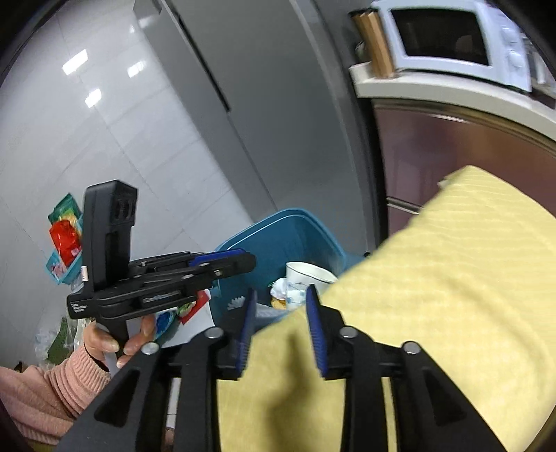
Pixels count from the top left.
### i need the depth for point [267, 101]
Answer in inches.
21.4 inches

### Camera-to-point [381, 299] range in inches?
5.7 inches

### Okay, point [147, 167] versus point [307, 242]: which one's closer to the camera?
Point [307, 242]

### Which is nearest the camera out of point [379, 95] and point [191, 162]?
Point [379, 95]

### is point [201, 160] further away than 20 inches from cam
Yes

